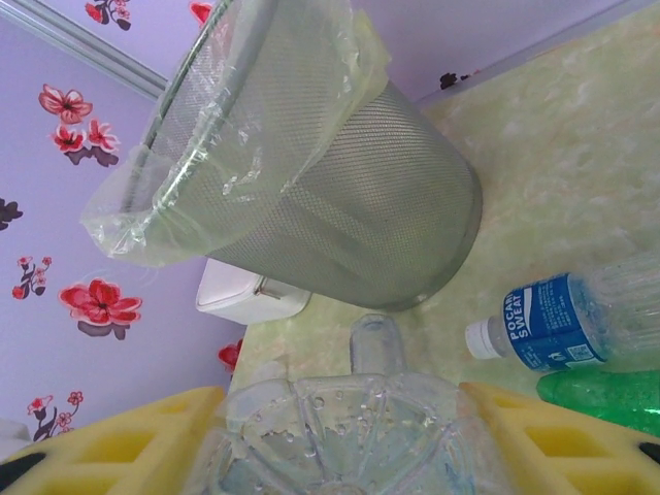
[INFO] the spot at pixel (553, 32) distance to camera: 44cm
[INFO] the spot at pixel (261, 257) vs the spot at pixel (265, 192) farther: the spot at pixel (261, 257)
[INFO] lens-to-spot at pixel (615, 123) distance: 34cm
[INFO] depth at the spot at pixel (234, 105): 23cm
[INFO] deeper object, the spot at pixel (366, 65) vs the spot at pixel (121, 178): the spot at pixel (121, 178)
